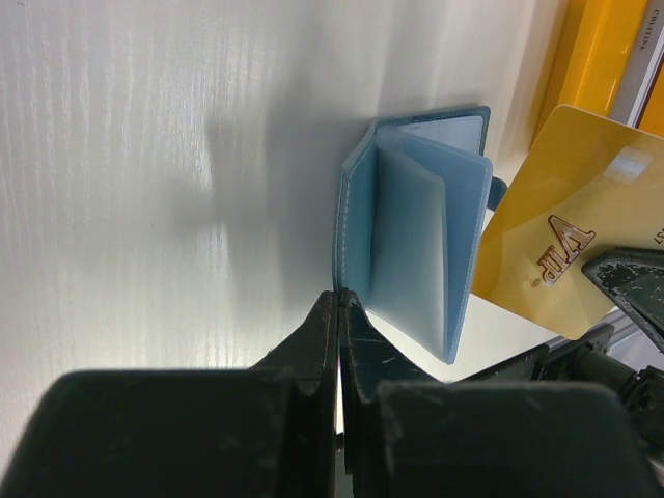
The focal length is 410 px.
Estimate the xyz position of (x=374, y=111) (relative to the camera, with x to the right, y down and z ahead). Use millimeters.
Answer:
(17, -64, 187)

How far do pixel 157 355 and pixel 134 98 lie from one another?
10.4 cm

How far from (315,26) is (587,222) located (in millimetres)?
123

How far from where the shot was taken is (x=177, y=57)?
0.434 feet

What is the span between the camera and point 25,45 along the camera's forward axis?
0.361 ft

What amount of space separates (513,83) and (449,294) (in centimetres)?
15.0

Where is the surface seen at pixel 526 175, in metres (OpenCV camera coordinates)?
(0.068, -0.027, 0.146)

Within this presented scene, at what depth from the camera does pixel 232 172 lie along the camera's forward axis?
159mm

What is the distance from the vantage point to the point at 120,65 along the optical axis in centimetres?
12.4

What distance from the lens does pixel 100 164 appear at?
131 millimetres

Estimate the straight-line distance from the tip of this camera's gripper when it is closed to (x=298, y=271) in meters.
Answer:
0.05

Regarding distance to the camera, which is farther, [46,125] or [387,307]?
[387,307]

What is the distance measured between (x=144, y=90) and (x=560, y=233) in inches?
5.95

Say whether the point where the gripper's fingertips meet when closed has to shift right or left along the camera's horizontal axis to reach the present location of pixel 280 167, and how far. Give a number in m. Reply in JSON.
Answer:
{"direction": "left", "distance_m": 0.025}

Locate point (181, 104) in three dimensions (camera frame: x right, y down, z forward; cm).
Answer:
(-5.4, -5.0, 13.8)

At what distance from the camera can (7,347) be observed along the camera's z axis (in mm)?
137

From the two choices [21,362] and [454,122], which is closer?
[21,362]

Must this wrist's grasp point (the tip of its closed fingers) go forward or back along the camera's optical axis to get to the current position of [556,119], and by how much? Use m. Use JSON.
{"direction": "back", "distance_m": 0.018}

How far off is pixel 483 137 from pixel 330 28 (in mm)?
122

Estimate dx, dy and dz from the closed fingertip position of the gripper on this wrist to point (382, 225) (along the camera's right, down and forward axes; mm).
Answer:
(18, -29, 20)

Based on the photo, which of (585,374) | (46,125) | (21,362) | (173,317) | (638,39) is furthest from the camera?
(585,374)

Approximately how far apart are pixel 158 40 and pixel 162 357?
0.404ft

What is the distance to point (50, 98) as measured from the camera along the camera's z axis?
0.12 metres

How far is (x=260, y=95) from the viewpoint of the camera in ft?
0.50

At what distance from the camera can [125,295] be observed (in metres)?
0.15

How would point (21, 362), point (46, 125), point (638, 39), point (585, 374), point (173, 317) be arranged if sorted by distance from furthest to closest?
point (585, 374) > point (638, 39) > point (173, 317) > point (21, 362) > point (46, 125)

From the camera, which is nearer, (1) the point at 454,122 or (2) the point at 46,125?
(2) the point at 46,125
